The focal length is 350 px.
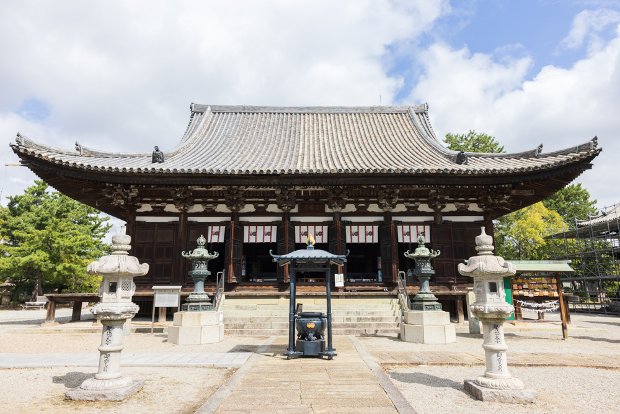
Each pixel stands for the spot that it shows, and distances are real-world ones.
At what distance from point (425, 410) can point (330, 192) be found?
9896 mm

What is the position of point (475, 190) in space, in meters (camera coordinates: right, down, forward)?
(6.47, -0.65, 13.52)

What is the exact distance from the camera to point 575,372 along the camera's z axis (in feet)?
20.4

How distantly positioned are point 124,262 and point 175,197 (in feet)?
28.8

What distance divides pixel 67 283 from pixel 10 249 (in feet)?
13.0

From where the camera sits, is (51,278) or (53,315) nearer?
(53,315)

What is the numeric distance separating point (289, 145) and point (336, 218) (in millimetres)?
5134

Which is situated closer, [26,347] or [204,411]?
[204,411]

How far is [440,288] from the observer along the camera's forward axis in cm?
1317

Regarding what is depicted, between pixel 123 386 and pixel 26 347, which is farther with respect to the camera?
pixel 26 347

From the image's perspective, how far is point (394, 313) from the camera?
11.5m

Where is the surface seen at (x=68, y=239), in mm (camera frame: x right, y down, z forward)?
(-16034, 2141, 23000)

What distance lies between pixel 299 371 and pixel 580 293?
30252 mm

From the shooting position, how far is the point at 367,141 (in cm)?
1736

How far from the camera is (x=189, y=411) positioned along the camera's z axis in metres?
4.27

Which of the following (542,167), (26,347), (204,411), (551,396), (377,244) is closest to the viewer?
(204,411)

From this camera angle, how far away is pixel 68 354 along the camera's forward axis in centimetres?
803

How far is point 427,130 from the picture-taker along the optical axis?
18.8 m

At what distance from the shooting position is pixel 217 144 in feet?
57.0

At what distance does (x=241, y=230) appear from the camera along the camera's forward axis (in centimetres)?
1380

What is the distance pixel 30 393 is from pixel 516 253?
98.0ft

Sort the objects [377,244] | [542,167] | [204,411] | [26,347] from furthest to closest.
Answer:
1. [377,244]
2. [542,167]
3. [26,347]
4. [204,411]

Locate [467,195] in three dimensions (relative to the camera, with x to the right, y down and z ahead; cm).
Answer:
(634, -45, 1397)
